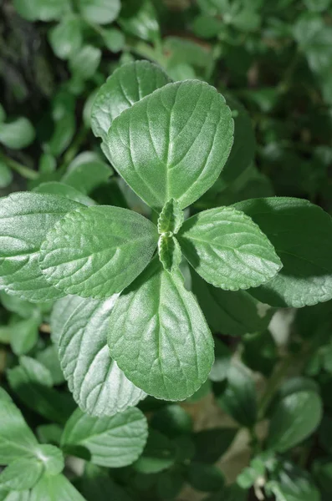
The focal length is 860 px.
the green leaf at x=161, y=336 distance to camera	30.8 centimetres
the spot at pixel x=208, y=123 camera range	30.8 centimetres
the spot at pixel x=130, y=114 camera distance	31.0 centimetres
proximity winner the spot at pixel x=178, y=234 vs the spot at pixel x=114, y=426	The spot at pixel x=178, y=234
true distance the spot at pixel x=130, y=114 to the green leaf at x=161, y=336	8.1 centimetres
distance between the spot at pixel x=178, y=234 and the spot at pixel x=208, y=123	4.3 centimetres
